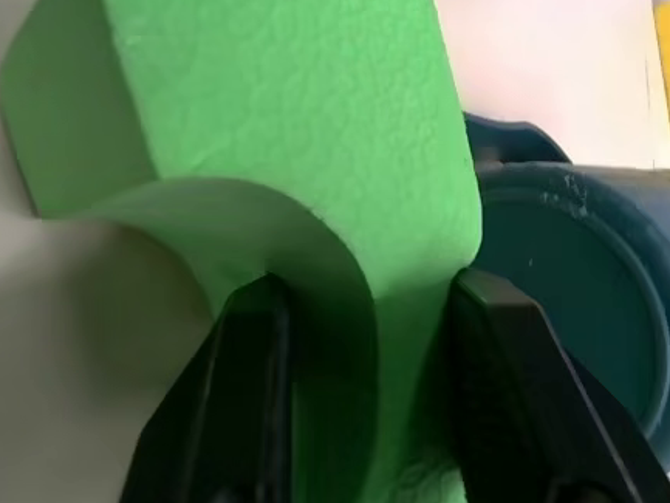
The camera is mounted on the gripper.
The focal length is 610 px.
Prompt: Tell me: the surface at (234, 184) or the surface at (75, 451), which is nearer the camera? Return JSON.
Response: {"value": "surface at (234, 184)"}

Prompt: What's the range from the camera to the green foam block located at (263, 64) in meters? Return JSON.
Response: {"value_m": 0.069}

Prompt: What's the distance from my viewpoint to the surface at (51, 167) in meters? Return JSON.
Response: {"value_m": 0.078}

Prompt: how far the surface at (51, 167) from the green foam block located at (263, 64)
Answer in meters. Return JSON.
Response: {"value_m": 0.032}

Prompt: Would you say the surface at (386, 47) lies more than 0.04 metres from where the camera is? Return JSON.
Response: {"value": true}

